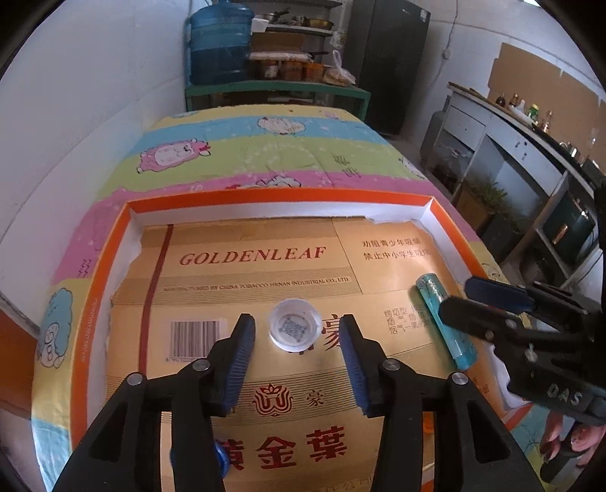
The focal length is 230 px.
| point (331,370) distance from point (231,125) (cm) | 42.1 |
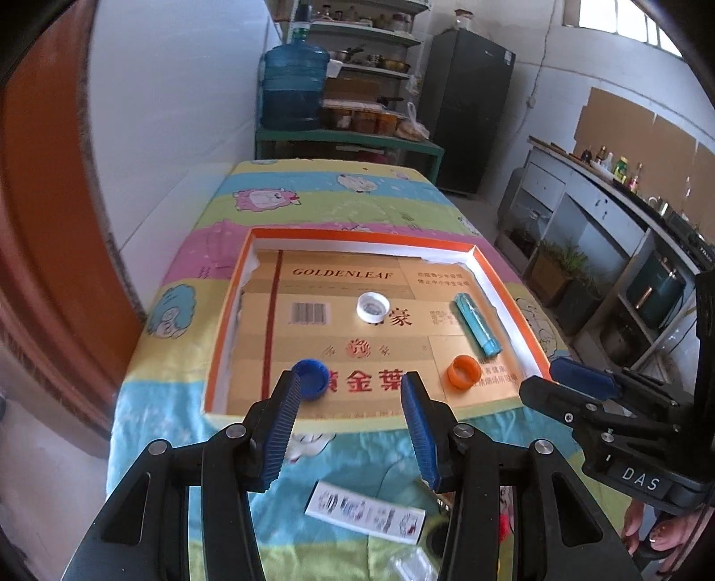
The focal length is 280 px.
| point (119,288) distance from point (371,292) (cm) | 24.7 |
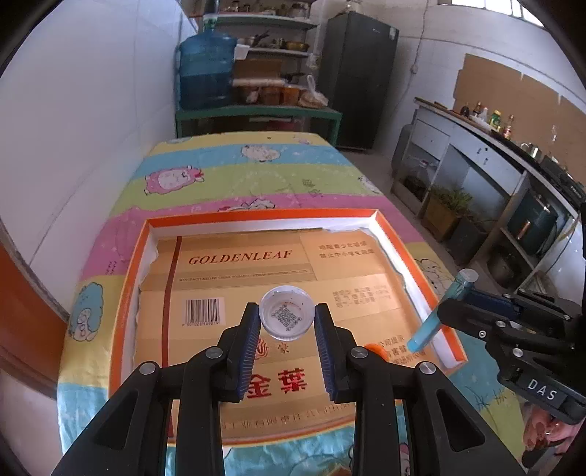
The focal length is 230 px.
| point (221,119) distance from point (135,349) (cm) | 177.6 |
